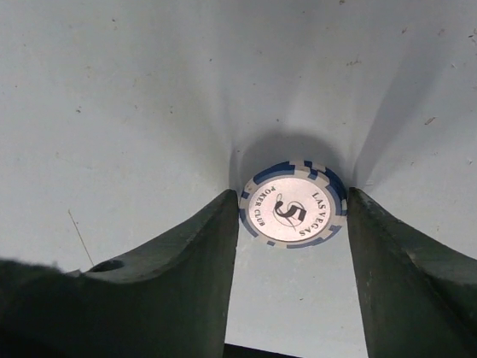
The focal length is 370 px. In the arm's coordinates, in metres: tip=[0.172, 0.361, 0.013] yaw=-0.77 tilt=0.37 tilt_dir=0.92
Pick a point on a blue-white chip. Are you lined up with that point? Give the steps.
Blue-white chip: pixel (292, 206)
Spot straight below the gripper: (292, 196)
Gap right in the image ≈ 0.001 m
Gap up in the image ≈ 0.002 m
Image right, in the arm's axes = (cos(yaw), sin(yaw)) = (cos(-0.77), sin(-0.77)) = (0.718, -0.696)
Image up, in the arm's axes = (-sin(yaw), cos(yaw)) = (0.696, 0.718)
Move = gap right * image right + gap up * image up = 0.001 * (0.718, -0.696) + 0.002 * (0.696, 0.718) = (0.002, 0.001) m
New position = tip + move = (0.172, 0.361) + (0.002, 0.001) = (0.174, 0.362) m
Length of the move = sqrt(0.002^2 + 0.001^2) = 0.002 m
Lined up (within 0.02 m)? 0.002 < 0.02, so yes
